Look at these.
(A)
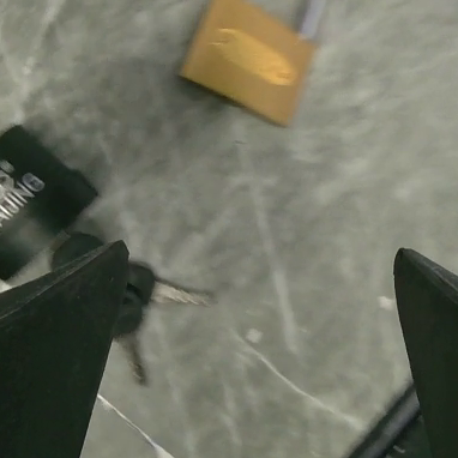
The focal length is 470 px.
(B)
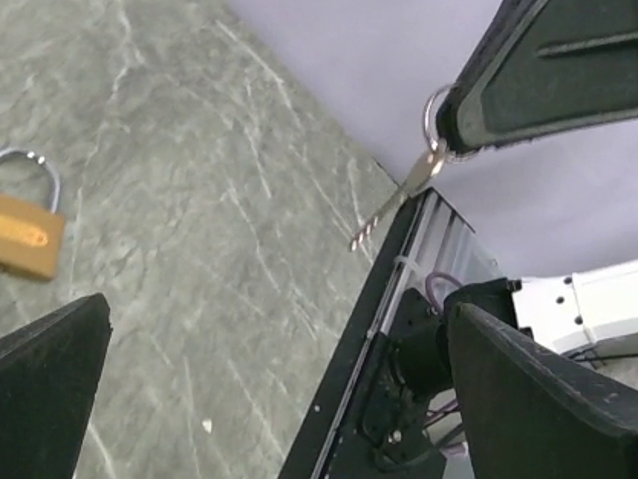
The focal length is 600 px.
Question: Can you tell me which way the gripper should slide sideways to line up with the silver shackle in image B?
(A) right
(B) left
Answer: B

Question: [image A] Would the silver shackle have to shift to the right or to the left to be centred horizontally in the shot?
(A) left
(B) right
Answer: A

